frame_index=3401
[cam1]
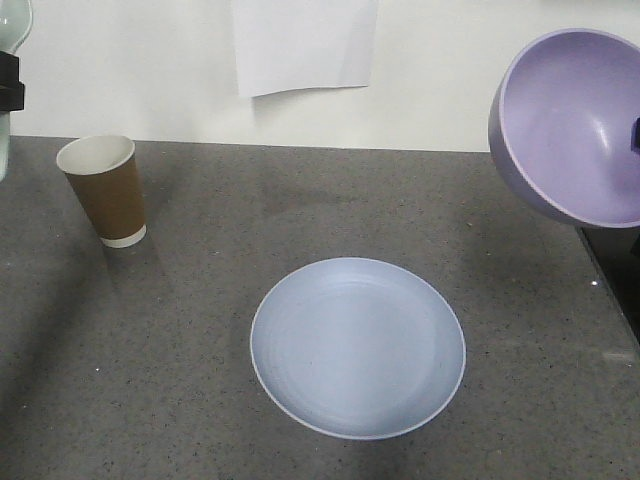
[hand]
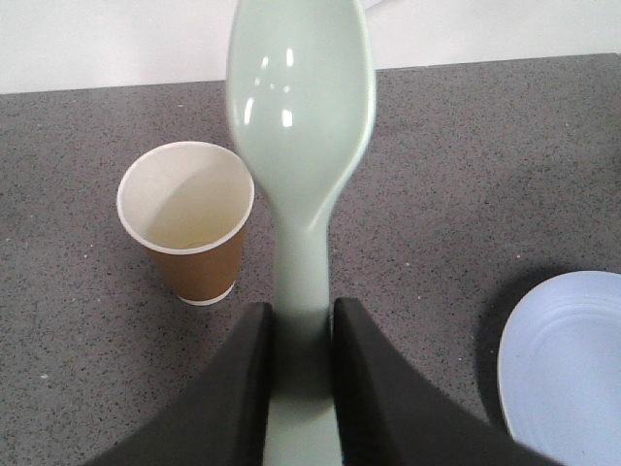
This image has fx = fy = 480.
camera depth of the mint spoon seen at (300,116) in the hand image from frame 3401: 118 millimetres.
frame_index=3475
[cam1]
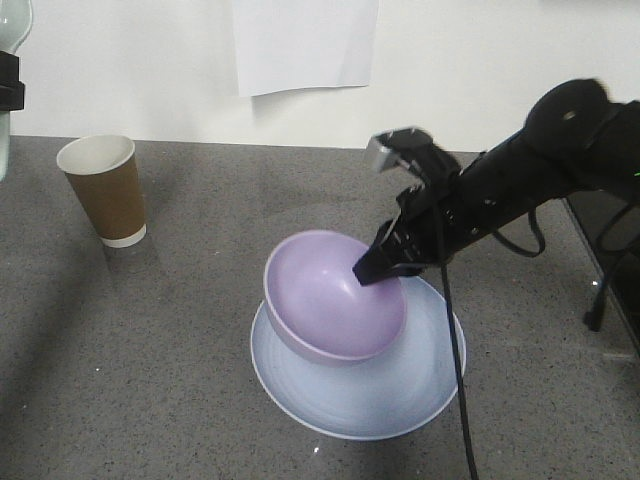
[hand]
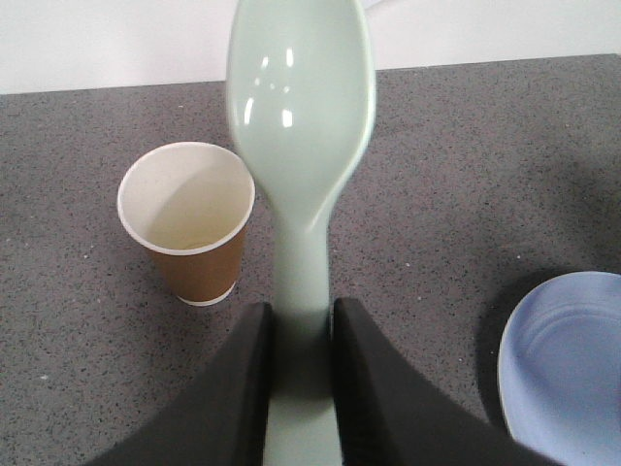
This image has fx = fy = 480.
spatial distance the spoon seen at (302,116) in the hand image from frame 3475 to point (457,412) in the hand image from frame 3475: 74 millimetres.
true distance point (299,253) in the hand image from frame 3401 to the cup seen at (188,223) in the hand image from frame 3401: 297 millimetres.
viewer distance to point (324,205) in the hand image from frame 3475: 116 millimetres.
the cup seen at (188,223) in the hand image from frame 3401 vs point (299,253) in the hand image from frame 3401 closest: Point (299,253) in the hand image from frame 3401.
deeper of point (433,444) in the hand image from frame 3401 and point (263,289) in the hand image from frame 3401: Point (263,289) in the hand image from frame 3401.
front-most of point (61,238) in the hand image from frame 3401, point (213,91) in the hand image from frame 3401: Point (61,238) in the hand image from frame 3401.
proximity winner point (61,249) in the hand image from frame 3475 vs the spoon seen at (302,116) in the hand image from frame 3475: The spoon seen at (302,116) in the hand image from frame 3475.
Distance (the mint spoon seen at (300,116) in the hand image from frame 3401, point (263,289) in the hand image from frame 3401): 315 millimetres.
